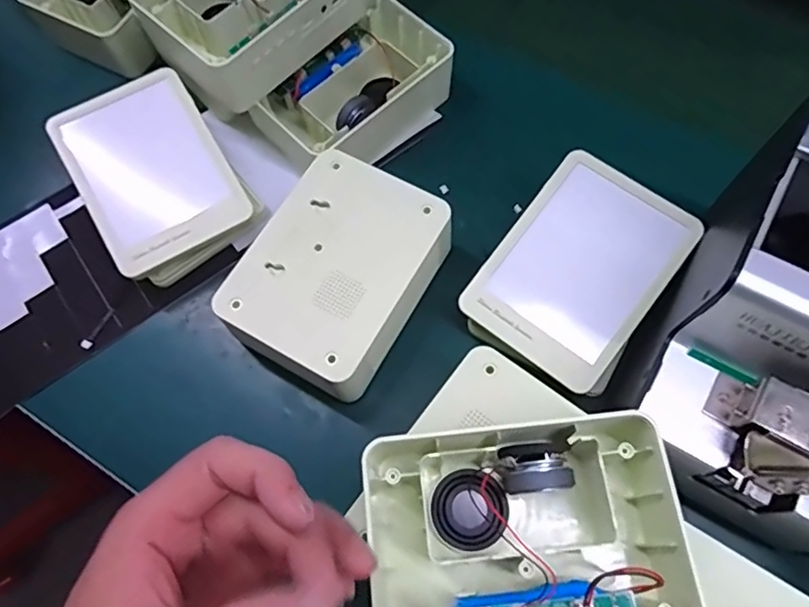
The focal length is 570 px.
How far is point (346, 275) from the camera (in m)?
0.354
